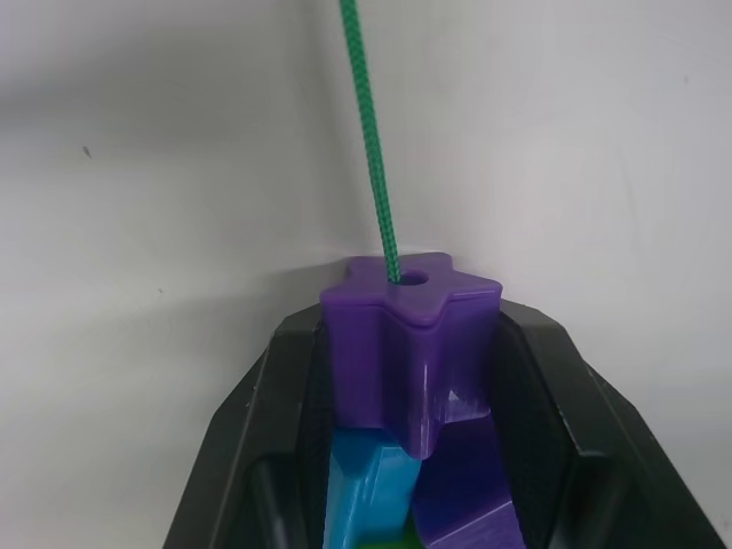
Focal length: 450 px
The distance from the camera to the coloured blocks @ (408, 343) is 8 centimetres.
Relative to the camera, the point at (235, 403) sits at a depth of 7 centimetres.
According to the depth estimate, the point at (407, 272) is 9 centimetres from the camera.
